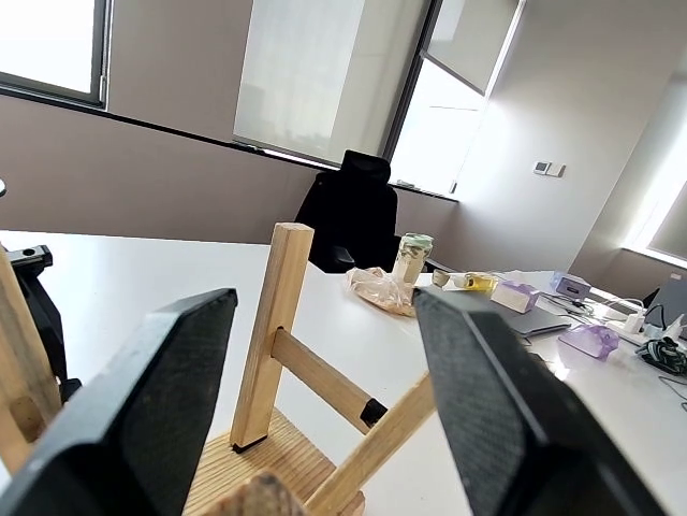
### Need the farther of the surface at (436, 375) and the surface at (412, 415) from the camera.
The surface at (412, 415).

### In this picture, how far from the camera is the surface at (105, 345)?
0.349 m.

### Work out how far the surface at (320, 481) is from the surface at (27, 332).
0.212 m.

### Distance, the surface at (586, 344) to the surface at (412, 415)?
0.671 m.

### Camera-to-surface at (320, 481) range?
0.251 m.

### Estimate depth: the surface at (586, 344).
0.648 m.

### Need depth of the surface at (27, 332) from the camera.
0.167 m.

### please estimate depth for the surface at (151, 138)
1.131 m.

